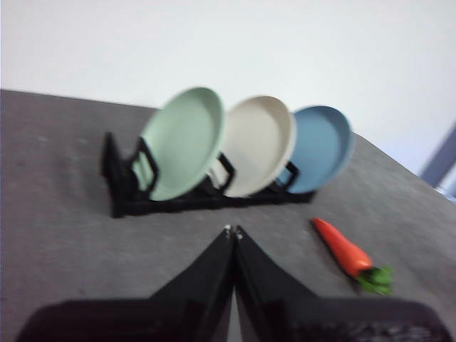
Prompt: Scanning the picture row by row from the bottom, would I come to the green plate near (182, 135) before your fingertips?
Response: no

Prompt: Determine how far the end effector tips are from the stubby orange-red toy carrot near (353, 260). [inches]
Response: 16.8 in

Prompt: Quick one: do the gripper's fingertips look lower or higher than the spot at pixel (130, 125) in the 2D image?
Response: lower

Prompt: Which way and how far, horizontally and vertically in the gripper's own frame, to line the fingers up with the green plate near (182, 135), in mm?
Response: 87 mm left, 64 mm down

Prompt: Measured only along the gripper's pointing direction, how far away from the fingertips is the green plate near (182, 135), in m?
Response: 0.427 m

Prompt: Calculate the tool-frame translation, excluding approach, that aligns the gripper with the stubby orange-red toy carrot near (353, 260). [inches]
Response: 7.3 in right, 9.2 in down

